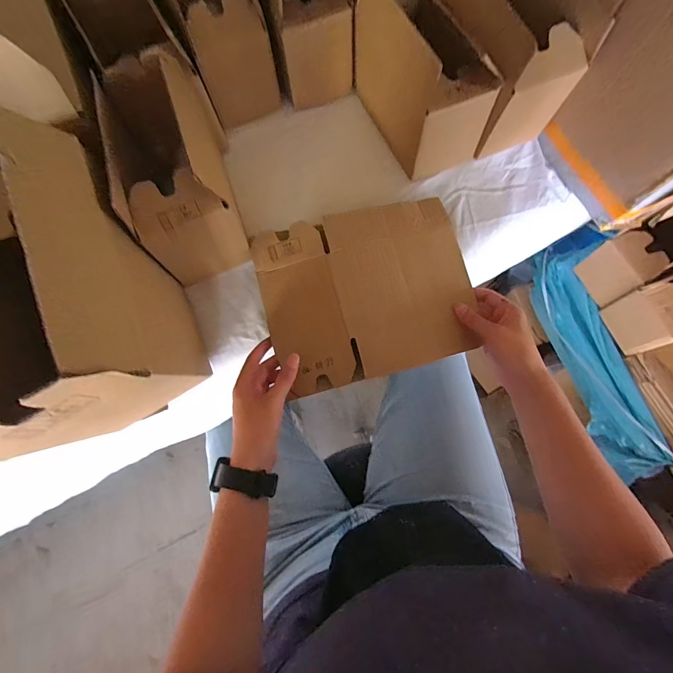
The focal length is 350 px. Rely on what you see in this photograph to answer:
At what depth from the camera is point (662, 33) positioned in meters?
0.32

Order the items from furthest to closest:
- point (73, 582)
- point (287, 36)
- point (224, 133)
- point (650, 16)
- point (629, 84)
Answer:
1. point (73, 582)
2. point (224, 133)
3. point (287, 36)
4. point (629, 84)
5. point (650, 16)

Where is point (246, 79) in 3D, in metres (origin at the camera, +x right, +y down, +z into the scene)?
(-0.123, -0.350, 0.472)

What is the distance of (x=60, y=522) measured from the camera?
3.094 feet

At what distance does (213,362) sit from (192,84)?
0.33 metres

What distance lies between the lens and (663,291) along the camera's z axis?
563 millimetres

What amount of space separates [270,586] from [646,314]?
0.70 meters

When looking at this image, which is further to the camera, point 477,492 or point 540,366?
point 477,492

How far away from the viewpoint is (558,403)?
0.38 metres

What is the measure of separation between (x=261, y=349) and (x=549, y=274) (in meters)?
0.68

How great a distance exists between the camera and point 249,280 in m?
0.46

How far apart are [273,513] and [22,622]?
0.97m

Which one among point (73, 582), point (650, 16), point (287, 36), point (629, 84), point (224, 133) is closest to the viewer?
point (650, 16)

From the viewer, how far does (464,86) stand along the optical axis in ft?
1.26

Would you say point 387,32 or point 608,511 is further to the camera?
point 387,32

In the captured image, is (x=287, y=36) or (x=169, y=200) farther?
(x=287, y=36)

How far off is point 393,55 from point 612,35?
0.22m

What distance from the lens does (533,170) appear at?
49.8 centimetres

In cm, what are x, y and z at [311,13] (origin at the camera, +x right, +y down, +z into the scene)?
(-3.1, -38.2, 41.1)

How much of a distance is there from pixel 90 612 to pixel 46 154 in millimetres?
1140

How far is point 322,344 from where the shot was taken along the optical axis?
1.369 ft

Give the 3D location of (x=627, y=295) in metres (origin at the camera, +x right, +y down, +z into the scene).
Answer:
(0.503, -0.071, 0.617)

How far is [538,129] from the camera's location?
46.7 cm
